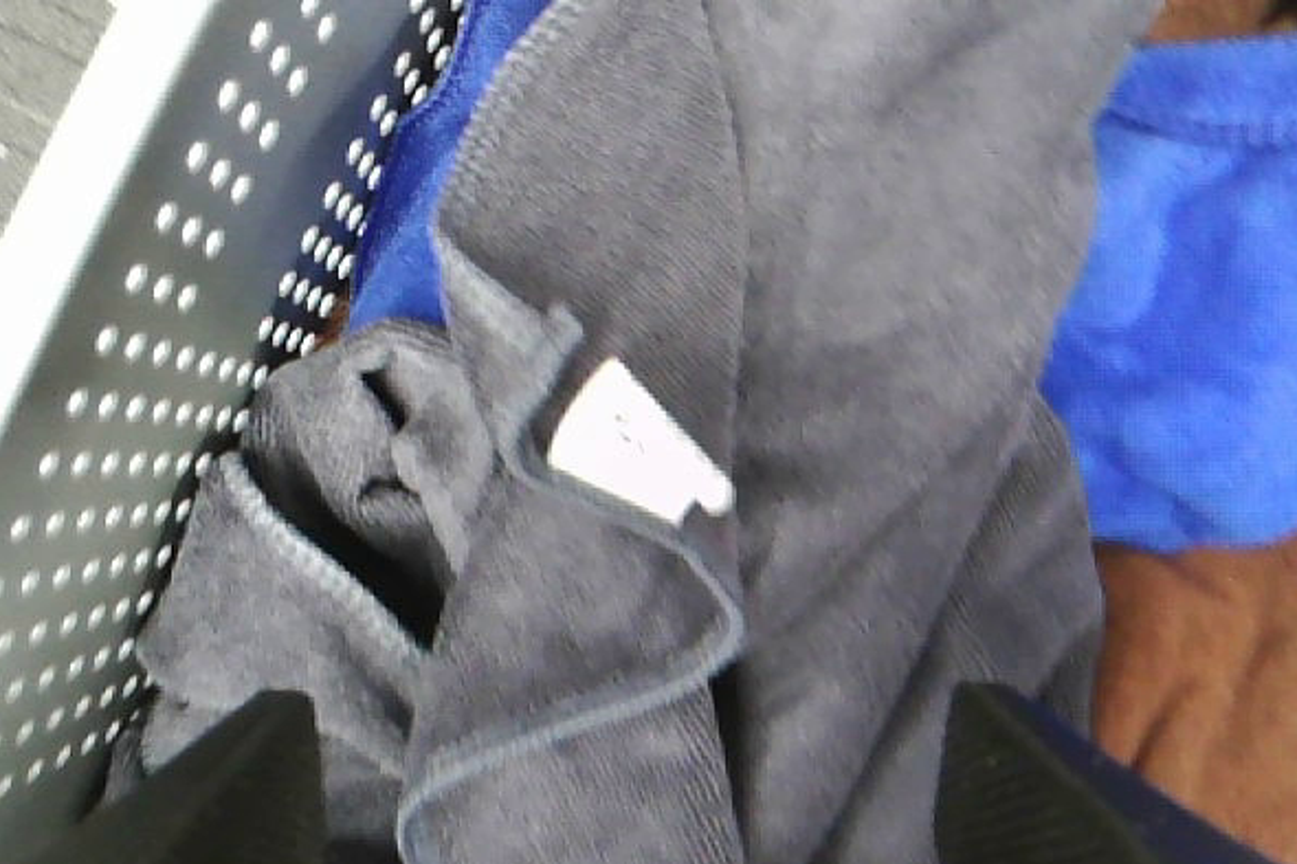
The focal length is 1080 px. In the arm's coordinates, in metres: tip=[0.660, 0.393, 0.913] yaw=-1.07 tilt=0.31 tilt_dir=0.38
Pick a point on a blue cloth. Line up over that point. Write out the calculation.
Blue cloth: pixel (1190, 374)
Spot straight below the gripper: (601, 626)
Gap right in the image ≈ 0.125 m
Gap up in the image ≈ 0.049 m
Image right, in the arm's axes = (cos(yaw), sin(yaw)) = (cos(-1.07), sin(-1.07)) = (0.480, -0.877)
Image up, in the arm's axes = (-sin(yaw), cos(yaw)) = (0.877, 0.480)
Move = gap right × image right + gap up × image up = 0.125 × (0.480, -0.877) + 0.049 × (0.877, 0.480) = (0.103, -0.086) m
New position = tip + move = (0.660, 0.393) + (0.103, -0.086) = (0.763, 0.307) m
Distance to move = √(0.103² + (-0.086)²) = 0.134 m
Lined up to begin with (within 0.02 m)? 0.134 ≥ 0.02, so no
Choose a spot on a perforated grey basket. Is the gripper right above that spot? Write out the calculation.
Perforated grey basket: pixel (207, 174)
Spot straight below the gripper: (601, 626)
Gap right in the image ≈ -0.064 m
Gap up in the image ≈ 0.075 m
Image right, in the arm's axes = (cos(yaw), sin(yaw)) = (cos(-1.07), sin(-1.07)) = (0.480, -0.877)
Image up, in the arm's axes = (-sin(yaw), cos(yaw)) = (0.877, 0.480)
Move = gap right × image right + gap up × image up = -0.064 × (0.480, -0.877) + 0.075 × (0.877, 0.480) = (0.035, 0.092) m
New position = tip + move = (0.660, 0.393) + (0.035, 0.092) = (0.695, 0.485) m
Distance to move = √(0.035² + 0.092²) = 0.098 m
Lined up (within 0.02 m)? 0.098 ≥ 0.02, so no
